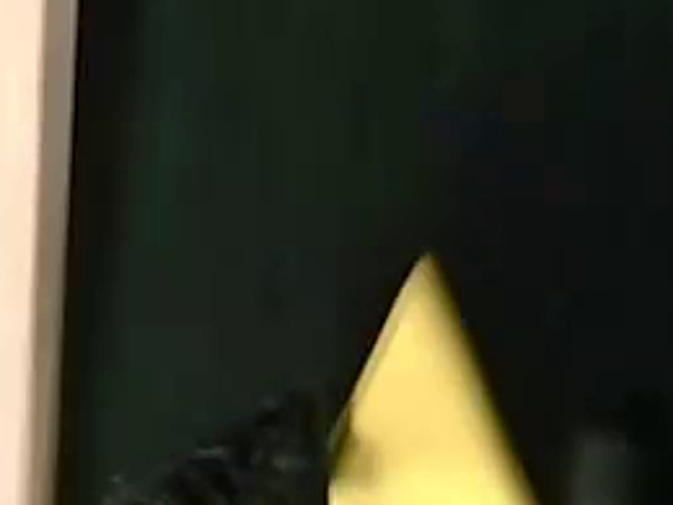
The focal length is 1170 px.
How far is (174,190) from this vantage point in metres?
0.12

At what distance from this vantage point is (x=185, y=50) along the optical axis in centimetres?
11.0

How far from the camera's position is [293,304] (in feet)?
0.40

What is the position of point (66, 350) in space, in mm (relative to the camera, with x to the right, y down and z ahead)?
(-28, 10, 126)

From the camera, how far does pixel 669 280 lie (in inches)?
4.57

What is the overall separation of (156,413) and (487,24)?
2.17 inches

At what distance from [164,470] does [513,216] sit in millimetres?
41

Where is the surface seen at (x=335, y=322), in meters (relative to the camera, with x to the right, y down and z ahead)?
(0.000, 0.007, 0.121)

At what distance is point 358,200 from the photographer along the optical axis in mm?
115

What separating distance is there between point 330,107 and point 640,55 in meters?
0.03

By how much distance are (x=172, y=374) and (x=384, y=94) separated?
0.04 metres

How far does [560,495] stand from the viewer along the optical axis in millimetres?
128

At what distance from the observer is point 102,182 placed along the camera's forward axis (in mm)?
117

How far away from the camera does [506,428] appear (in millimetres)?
125

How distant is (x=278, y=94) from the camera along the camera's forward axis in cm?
11.1

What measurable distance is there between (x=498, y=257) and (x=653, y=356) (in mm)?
20

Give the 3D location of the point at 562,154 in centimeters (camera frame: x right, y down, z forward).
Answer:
(2.2, -0.9, 11.1)
